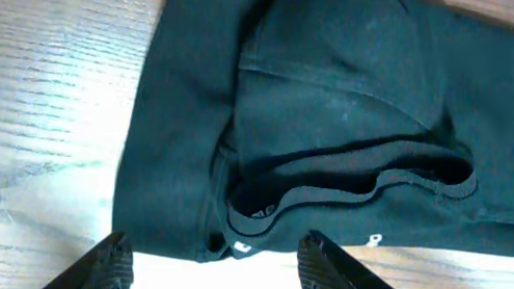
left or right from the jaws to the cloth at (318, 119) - Right.
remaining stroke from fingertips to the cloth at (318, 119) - 0.104 metres.
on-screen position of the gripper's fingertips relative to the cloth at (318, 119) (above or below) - Below.
